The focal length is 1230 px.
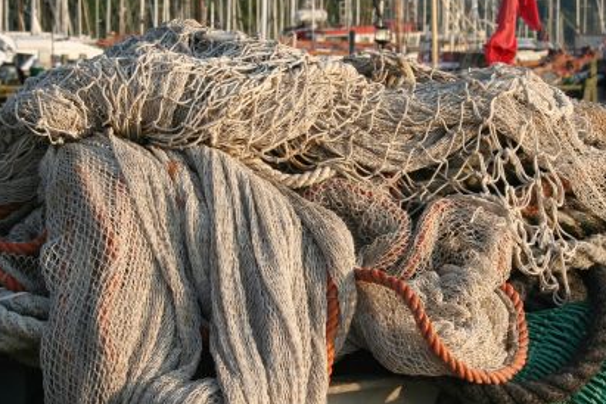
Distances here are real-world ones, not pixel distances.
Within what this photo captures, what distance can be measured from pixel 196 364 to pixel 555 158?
4.92 ft

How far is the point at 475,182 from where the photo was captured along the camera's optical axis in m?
3.87

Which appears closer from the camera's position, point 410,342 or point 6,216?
point 410,342

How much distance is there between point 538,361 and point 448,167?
75 centimetres

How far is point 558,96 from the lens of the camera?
13.8 ft

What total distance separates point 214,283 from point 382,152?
2.98ft

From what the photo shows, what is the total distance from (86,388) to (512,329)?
1.20 meters

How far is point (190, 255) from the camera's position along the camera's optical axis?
10.5 feet

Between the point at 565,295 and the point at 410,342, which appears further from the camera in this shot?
the point at 565,295

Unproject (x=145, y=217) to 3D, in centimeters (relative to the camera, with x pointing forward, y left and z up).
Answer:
(320, 41, -4)

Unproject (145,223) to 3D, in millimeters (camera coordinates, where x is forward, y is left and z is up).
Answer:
(3185, 408, -55)

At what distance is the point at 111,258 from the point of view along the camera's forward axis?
10.1 ft

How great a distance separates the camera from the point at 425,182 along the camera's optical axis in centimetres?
387

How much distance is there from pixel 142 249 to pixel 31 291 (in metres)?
0.33

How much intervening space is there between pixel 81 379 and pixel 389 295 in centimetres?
84

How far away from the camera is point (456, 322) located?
3202 millimetres

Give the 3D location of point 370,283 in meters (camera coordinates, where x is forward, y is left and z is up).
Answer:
(3.26, -0.18, -0.22)

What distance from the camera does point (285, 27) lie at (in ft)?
223

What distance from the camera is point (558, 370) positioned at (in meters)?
3.35

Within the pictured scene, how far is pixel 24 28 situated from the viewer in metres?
59.9
